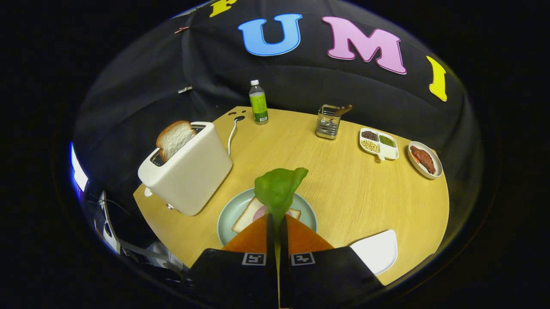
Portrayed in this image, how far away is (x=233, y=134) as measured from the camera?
0.547m

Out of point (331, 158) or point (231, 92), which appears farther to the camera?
point (231, 92)

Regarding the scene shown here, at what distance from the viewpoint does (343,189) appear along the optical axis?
0.321m

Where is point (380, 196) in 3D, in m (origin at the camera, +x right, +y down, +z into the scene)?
(0.267, 0.109, 0.287)

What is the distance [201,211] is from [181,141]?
7.83 inches

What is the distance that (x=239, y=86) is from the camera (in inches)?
26.99

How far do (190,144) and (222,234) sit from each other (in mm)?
216

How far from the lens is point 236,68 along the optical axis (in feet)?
1.945

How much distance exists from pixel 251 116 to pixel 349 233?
0.664 m

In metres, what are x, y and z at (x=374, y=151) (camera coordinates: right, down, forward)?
(0.315, -0.034, 0.390)

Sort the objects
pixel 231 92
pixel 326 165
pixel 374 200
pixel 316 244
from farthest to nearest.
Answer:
1. pixel 231 92
2. pixel 326 165
3. pixel 374 200
4. pixel 316 244

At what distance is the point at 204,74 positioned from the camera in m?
0.652

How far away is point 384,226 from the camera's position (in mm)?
221

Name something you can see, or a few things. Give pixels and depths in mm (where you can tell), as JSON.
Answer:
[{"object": "empty white tray", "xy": [377, 251]}, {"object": "cream toaster", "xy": [189, 171], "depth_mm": 241}, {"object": "metal utensil holder", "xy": [328, 122], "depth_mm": 432}, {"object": "pale green plate", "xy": [225, 214], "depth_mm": 266}, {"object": "leafy greens", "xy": [280, 189]}, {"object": "green label", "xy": [258, 103], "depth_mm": 504}]

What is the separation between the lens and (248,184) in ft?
1.156

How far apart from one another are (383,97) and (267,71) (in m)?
0.555

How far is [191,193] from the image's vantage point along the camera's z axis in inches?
10.11

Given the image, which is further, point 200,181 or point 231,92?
point 231,92
